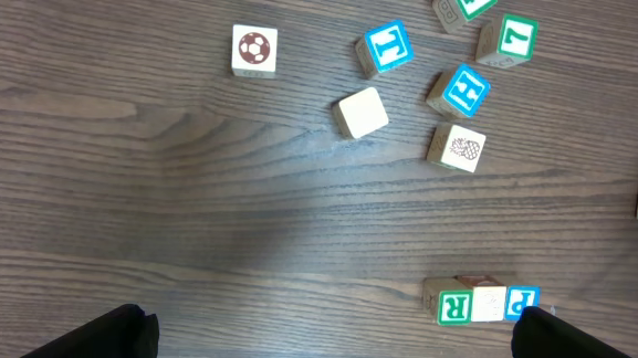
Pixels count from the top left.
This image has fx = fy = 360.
Query: The plain pale cube at (358, 111) must be brought in line with the gripper. Does it move left or right in the image?
Result: left
Query: Tell me the move, in the camera's own directions (left/right, up/down, forward/back), that brings the white cube at (255, 42) to where the plain pale cube at (358, 111) is. I need it in millimeters. Count right and up and forward as positive.
Result: 73, -44, 16
Query: fingertips to the left of the patterned cube at (383, 48)?
Result: Yes
Query: To get to the patterned cube at (383, 48), what vertical direction in the photo does the plain pale cube at (358, 111) need to move in?
Result: up
